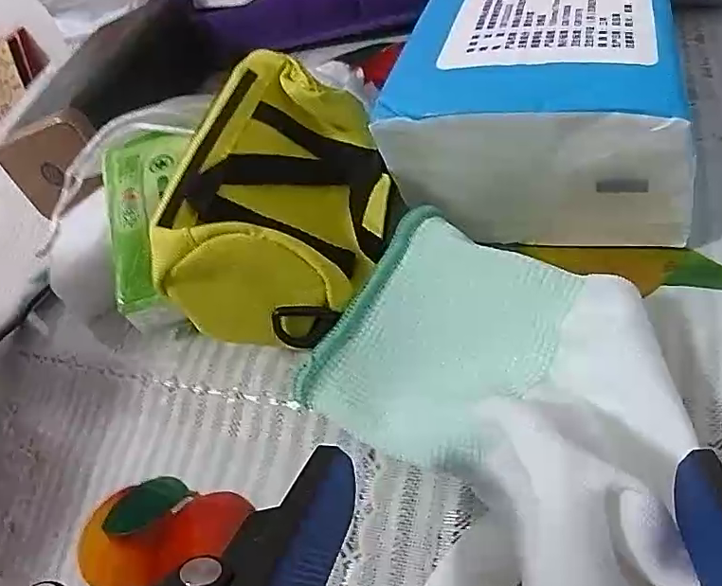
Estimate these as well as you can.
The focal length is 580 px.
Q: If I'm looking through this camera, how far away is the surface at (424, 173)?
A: 170 millimeters
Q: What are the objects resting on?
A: They are on a pale, textured table covering printed with colourful fruit.
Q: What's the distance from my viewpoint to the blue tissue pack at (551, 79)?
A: 143 millimeters
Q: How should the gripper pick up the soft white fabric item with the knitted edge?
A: Pinch a fold of the fabric
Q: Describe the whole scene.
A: Several household items are crowded together on a patterned covering, with the blue-and-black tips of a gripper at the bottom. A white fabric item with a mint-green knitted cuff lies in front of a yellow pouch with black straps and a large blue-and-white pack. A green packet sits to the left, and more clutter fills the background.
